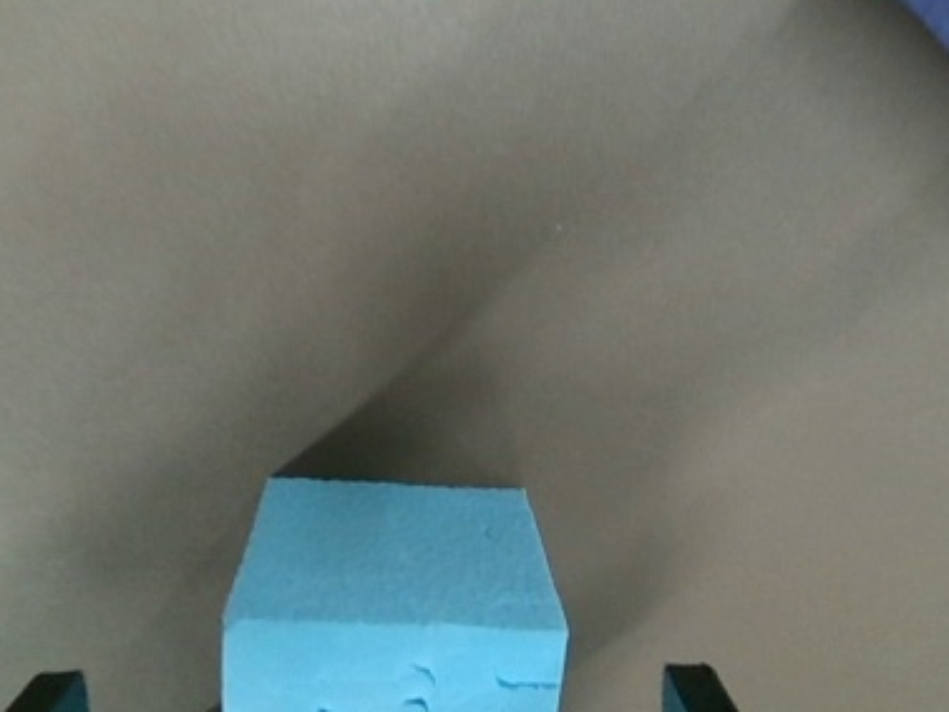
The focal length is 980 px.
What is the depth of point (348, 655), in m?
0.166
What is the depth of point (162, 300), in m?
0.207
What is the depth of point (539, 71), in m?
0.197
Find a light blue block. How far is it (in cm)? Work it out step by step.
Pixel: (393, 622)
Edges: (222, 688), (557, 700)
Size in the image = √((557 - 222)² + (700 - 688)²) = 335 px
Physical size ≈ 5.8 cm
Distance = focal length × physical size / size in the image = 980 × 5.8 / 335 = 17.0 cm
